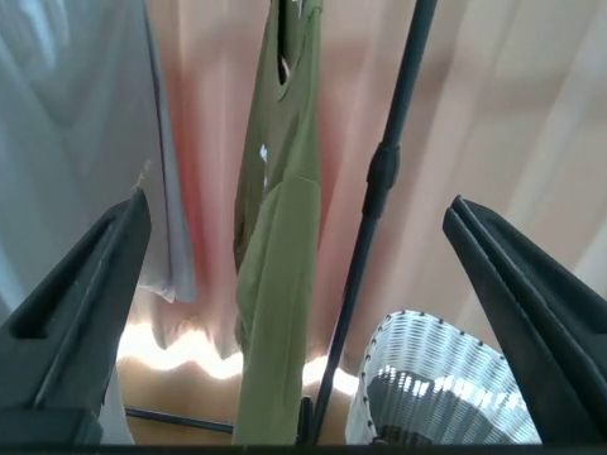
A string stretched from the surface at 538,95 to the surface at 94,123 would measure twenty-eight inches.
Along the camera's viewing axis, the surface at 538,95 is twenty-nine inches out.
From where the picture was taken, the surface at 218,269 is about thirty-nine inches away.
The straight-line distance between the surface at 100,27 and the surface at 460,58 is twenty-two inches.
From where the picture was taken, the surface at 94,123 is about nineteen inches away.
Of the surface at 460,58 and the surface at 401,187, the more distant from the viewpoint is the surface at 401,187.
The estimated depth of the surface at 529,34 from the camera is twenty-seven inches.
The real-world distance between the surface at 401,187 and the surface at 529,34 is approximately thirteen inches.
